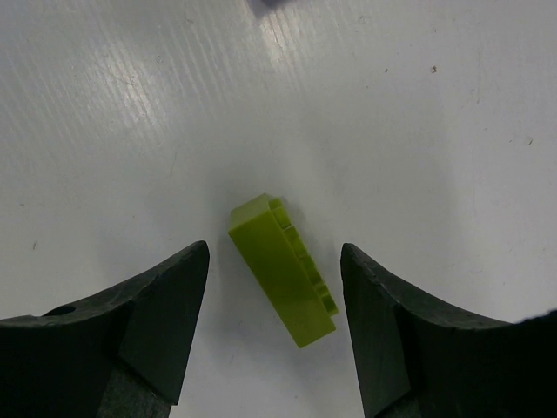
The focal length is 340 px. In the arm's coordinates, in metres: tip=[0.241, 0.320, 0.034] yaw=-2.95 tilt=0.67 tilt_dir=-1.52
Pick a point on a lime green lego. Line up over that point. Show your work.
Lime green lego: at (270, 244)
Where the gripper would land: (273, 249)
Gap right in the picture ≈ -0.002 m
Gap up in the picture ≈ 0.006 m
Picture right, in the arm's axes = (cos(yaw), sin(yaw)) = (cos(-2.95), sin(-2.95)) = (-0.982, -0.190)
Picture up, in the arm's axes = (-sin(yaw), cos(yaw)) = (0.190, -0.982)
Move = gap right × picture right + gap up × picture up = -0.002 × (-0.982, -0.190) + 0.006 × (0.190, -0.982) = (0.003, -0.006) m
Target = tip + move = (0.241, 0.320) + (0.003, -0.006) = (0.244, 0.314) m
Length of the move = √(0.003² + (-0.006)²) = 0.007 m
Lined up before moving (within 0.02 m)? 0.007 < 0.02, so yes
